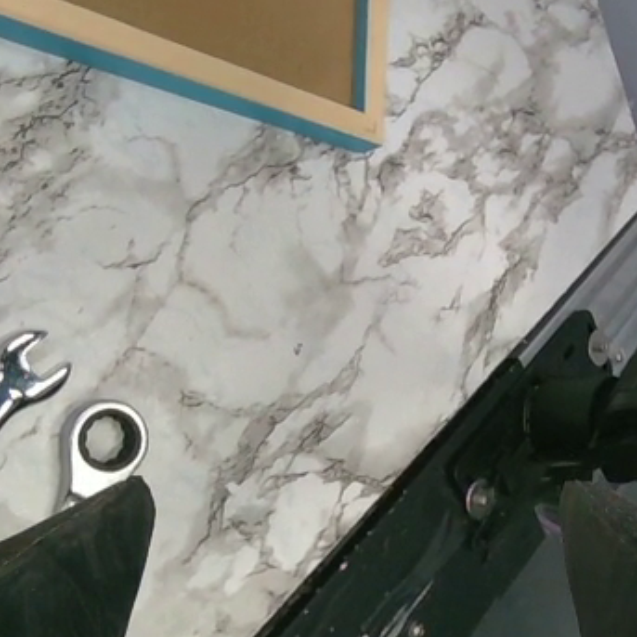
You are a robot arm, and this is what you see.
The brown backing board at (277, 15) is on the left or the right of the end effector?
Answer:
Left
how much distance between gripper fingers and the ratchet wrench at (17, 387)
Use mm. A rough figure will do.
Answer:
214 mm
how far ahead of the gripper tips is the brown backing board at (277, 15) along its axis
Use mm. A rough figure will do.
Answer:
314 mm
